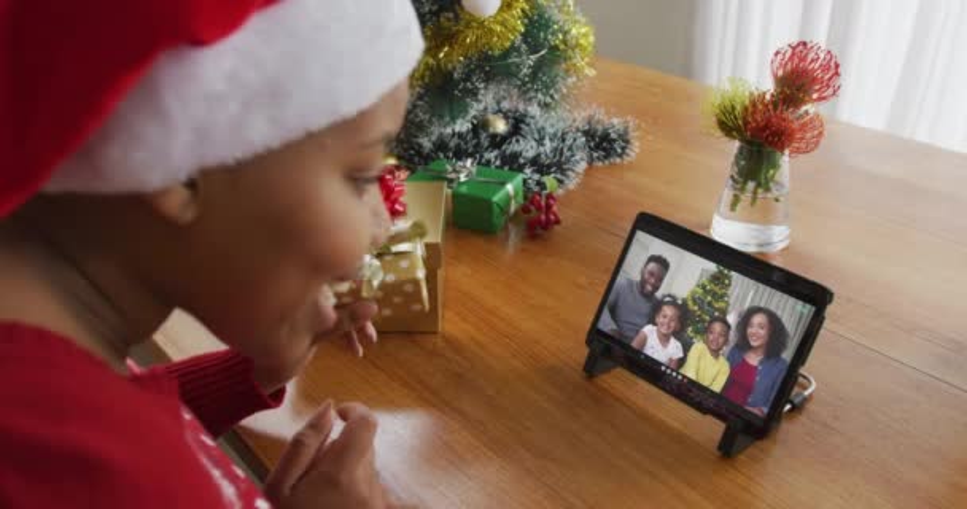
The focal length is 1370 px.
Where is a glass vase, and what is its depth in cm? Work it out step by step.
Pixel: (754, 201)
Edge pixels: (748, 252), (762, 145)
Size in the image = sqrt((762 - 748)^2 + (252 - 145)^2) = 108 px
Physical size ≈ 14.0 cm
Distance from the camera = focal length * physical size / size in the image = 1370 * 14.0 / 108 = 177.6 cm
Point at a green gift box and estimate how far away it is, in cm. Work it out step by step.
Pixel: (477, 193)
Edge pixels: (419, 170), (516, 209)
Size in the image = sqrt((516 - 419)^2 + (209 - 170)^2) = 105 px
Physical size ≈ 14.2 cm
Distance from the camera = focal length * physical size / size in the image = 1370 * 14.2 / 105 = 185.3 cm
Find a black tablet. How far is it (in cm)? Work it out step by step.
Pixel: (710, 322)
Edge pixels: (614, 274), (799, 369)
Size in the image = sqrt((799 - 614)^2 + (369 - 274)^2) = 208 px
Physical size ≈ 22.4 cm
Distance from the camera = focal length * physical size / size in the image = 1370 * 22.4 / 208 = 147.5 cm
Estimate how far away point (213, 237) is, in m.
1.14
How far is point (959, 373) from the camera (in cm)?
156.3
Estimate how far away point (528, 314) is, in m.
1.68
